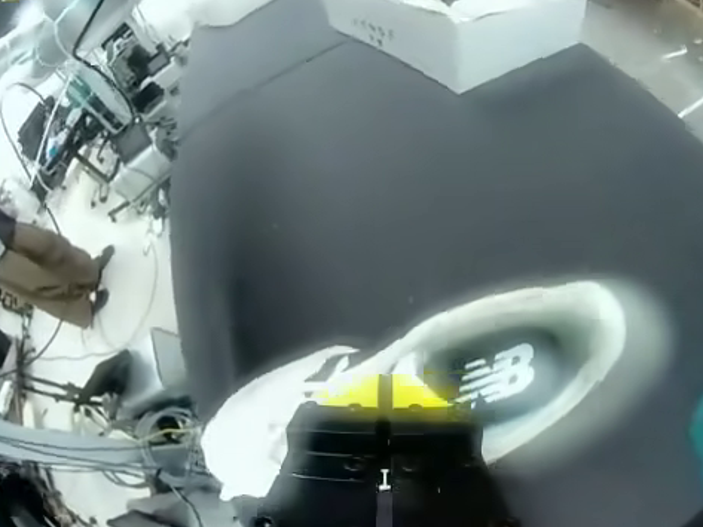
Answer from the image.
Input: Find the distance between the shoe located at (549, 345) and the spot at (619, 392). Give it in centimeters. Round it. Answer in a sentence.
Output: The shoe located at (549, 345) and the spot at (619, 392) sit about 10 cm from each other.
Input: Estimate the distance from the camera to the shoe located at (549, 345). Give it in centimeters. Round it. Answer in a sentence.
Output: The camera is separated from the shoe located at (549, 345) by 16 cm.
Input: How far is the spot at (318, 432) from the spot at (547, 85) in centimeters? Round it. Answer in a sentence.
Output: The vector from the spot at (318, 432) to the spot at (547, 85) has a length of 43 cm.
